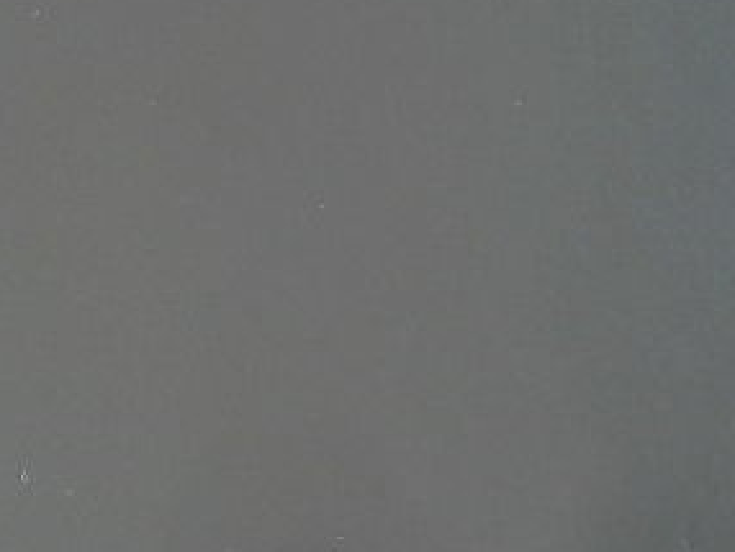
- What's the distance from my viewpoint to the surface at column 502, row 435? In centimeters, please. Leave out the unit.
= 38.1
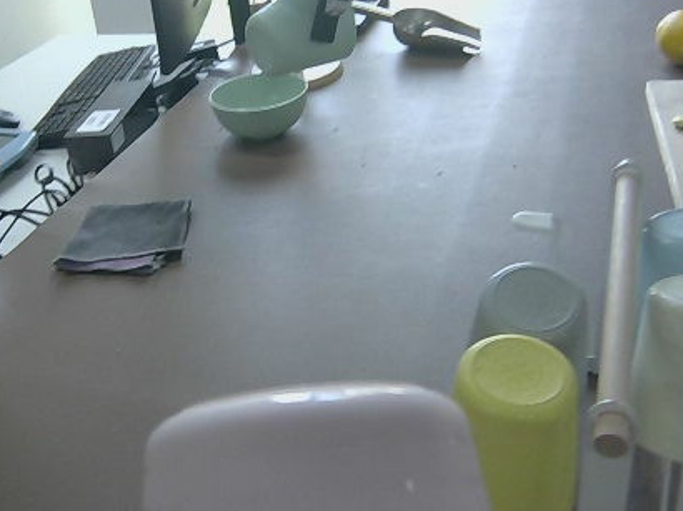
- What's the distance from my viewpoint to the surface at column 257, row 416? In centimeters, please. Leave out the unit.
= 13.6
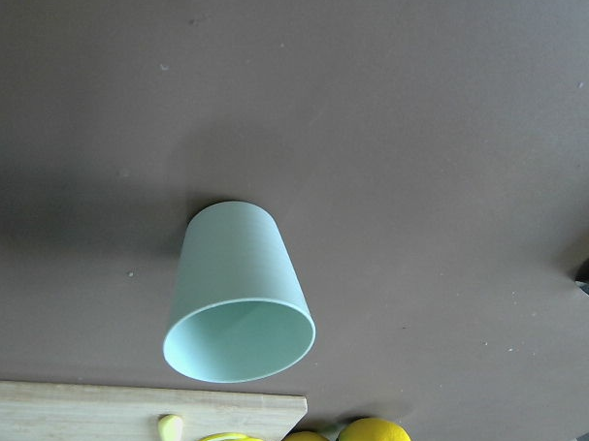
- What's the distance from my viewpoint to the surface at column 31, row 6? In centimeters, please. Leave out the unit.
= 18.3
